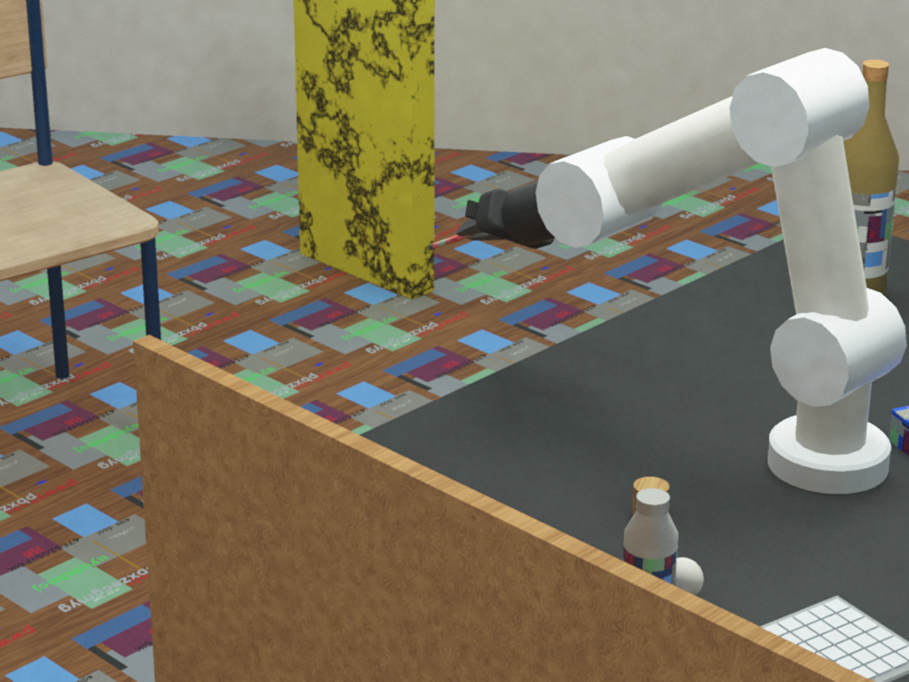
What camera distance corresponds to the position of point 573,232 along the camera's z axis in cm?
230.5

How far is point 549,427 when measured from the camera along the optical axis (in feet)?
7.72

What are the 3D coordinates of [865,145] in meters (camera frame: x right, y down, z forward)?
(0.490, -0.233, 2.563)

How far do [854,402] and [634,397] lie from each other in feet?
0.98

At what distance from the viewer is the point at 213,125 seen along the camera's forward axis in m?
5.63

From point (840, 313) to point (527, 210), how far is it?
39.7 cm

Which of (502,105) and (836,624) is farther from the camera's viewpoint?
(502,105)

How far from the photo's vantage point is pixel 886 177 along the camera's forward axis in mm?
2573

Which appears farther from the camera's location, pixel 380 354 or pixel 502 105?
pixel 502 105

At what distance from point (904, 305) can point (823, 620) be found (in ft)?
2.52

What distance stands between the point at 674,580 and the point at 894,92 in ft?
11.81

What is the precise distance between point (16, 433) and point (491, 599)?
2.49m

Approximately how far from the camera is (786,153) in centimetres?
211.9

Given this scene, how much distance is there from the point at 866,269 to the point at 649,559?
78.8 centimetres

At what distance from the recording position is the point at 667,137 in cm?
222.6

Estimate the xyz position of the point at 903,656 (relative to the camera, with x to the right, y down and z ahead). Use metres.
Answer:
(0.402, 0.283, 1.927)

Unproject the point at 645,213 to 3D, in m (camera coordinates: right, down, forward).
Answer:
(0.207, -0.138, 2.327)

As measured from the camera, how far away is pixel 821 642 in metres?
1.95

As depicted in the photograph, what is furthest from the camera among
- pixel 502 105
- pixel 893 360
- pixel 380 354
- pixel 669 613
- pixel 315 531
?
pixel 502 105

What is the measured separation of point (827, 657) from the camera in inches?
75.81

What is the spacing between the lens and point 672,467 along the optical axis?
2.27 m

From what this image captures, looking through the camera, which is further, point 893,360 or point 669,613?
point 893,360

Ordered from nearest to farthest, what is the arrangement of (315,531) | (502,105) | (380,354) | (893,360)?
1. (315,531)
2. (893,360)
3. (380,354)
4. (502,105)
